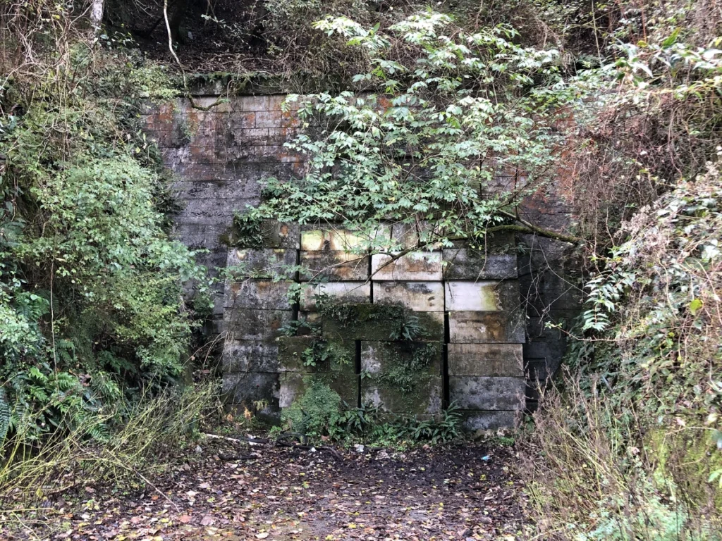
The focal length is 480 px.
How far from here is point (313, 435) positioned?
5.65 m

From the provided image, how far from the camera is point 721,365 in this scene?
2.31m

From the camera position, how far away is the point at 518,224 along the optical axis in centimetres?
585

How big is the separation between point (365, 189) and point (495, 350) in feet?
8.37

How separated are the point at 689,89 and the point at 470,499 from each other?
3570 mm

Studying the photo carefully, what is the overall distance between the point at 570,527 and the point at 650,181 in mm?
2662

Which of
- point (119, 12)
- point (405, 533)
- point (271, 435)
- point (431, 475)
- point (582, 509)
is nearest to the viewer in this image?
point (582, 509)

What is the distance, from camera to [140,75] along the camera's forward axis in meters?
6.99

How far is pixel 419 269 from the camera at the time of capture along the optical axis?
5973 mm

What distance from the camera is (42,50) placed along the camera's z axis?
4590 millimetres

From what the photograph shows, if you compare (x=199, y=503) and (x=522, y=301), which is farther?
(x=522, y=301)

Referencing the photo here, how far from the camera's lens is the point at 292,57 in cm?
718

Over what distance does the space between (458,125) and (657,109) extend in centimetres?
160

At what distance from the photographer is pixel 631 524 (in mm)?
2303

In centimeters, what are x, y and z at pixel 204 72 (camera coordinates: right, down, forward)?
(-243, -307, 743)

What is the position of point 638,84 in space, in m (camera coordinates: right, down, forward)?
(1.96, -1.31, 3.38)

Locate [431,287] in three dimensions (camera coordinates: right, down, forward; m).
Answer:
(0.88, 0.21, 5.94)

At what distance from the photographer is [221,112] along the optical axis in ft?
23.2

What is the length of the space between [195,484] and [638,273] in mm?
3964

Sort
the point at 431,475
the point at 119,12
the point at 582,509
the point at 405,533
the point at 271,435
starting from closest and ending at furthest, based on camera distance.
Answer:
the point at 582,509 → the point at 405,533 → the point at 431,475 → the point at 271,435 → the point at 119,12

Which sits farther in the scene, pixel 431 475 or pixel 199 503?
pixel 431 475

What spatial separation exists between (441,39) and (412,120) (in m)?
1.10

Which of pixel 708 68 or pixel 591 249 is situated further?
pixel 591 249
